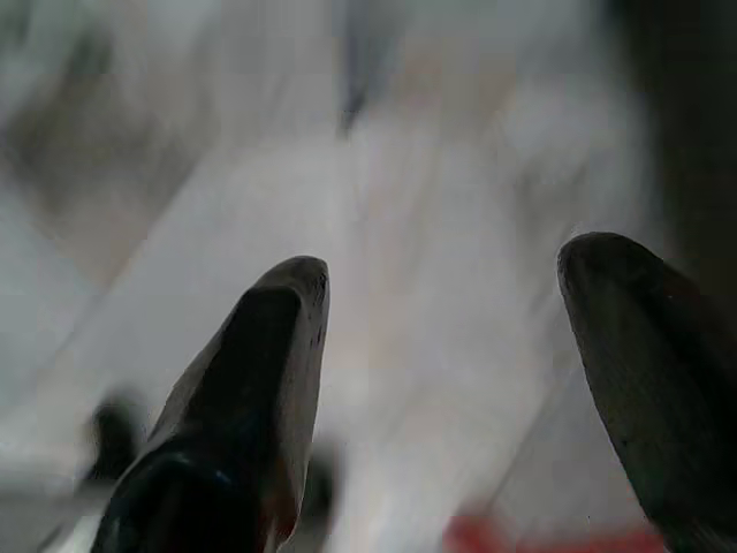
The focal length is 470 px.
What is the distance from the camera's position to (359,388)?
63.4 centimetres

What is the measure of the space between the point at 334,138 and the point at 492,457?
1.670 ft

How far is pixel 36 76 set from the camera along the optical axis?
2.743 ft

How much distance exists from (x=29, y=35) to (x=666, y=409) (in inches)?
43.67

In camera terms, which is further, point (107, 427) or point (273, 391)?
point (107, 427)

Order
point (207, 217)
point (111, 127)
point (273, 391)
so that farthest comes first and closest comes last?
point (111, 127), point (207, 217), point (273, 391)

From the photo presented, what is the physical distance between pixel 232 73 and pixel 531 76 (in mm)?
521

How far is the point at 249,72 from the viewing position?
79.1 centimetres

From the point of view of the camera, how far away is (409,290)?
65.8 centimetres

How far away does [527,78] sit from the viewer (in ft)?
2.691

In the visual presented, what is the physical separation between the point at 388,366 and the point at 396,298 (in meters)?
0.094

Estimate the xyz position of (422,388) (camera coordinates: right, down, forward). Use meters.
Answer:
(0.070, 0.162, 0.635)

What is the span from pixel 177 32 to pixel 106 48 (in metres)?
0.134

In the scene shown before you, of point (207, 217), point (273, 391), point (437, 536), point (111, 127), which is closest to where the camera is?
point (273, 391)

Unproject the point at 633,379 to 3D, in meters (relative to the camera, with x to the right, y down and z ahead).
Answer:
(0.041, 0.017, 0.072)

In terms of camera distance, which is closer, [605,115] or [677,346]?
[677,346]

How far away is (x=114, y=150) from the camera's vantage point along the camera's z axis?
80.3 cm

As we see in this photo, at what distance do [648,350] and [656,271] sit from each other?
17mm

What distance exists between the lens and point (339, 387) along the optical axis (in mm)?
633

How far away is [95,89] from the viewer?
827mm

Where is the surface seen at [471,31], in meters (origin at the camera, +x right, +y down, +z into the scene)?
(0.179, -0.421, 0.826)

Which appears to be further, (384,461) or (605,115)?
(605,115)

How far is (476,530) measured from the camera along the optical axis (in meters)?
0.603
